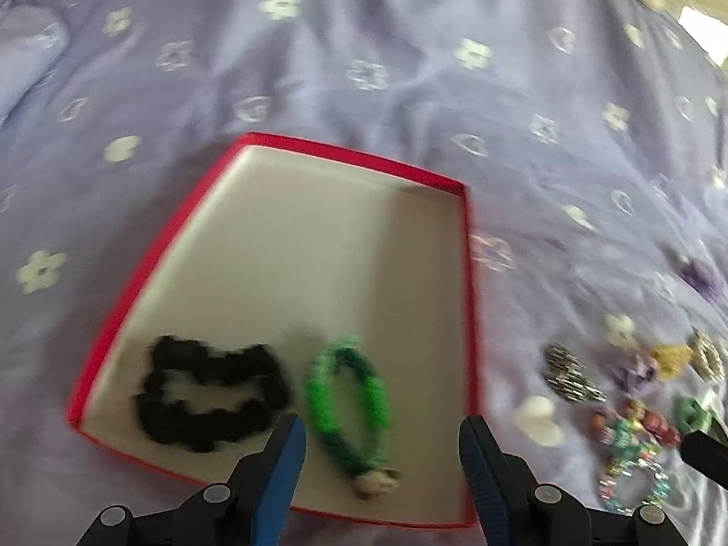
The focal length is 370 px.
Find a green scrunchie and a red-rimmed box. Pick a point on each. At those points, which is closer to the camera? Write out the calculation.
Green scrunchie: at (367, 466), depth ≈ 17.9 cm
Red-rimmed box: at (300, 244), depth ≈ 26.7 cm
Comparison: 17.9 < 26.7
Closer: green scrunchie
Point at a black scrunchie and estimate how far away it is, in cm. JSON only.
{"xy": [166, 423], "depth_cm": 16.1}
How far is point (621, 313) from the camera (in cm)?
30.2
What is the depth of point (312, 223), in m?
0.282
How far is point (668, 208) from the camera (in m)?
0.460
